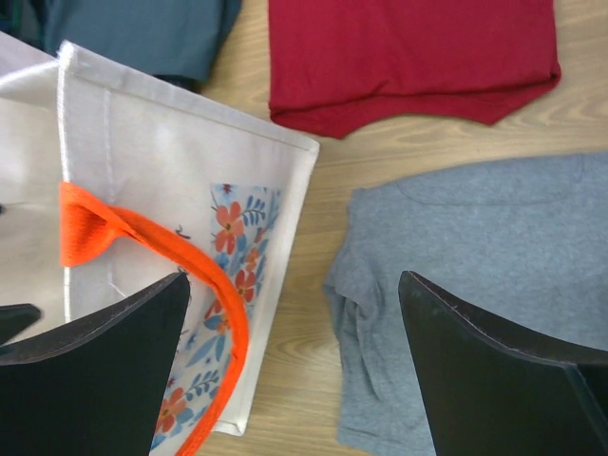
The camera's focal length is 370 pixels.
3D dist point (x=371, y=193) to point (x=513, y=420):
295 millimetres
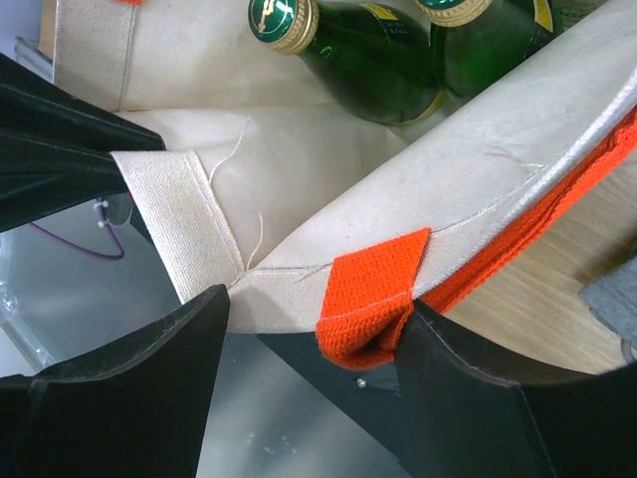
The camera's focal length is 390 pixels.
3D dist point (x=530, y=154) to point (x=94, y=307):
674 millimetres
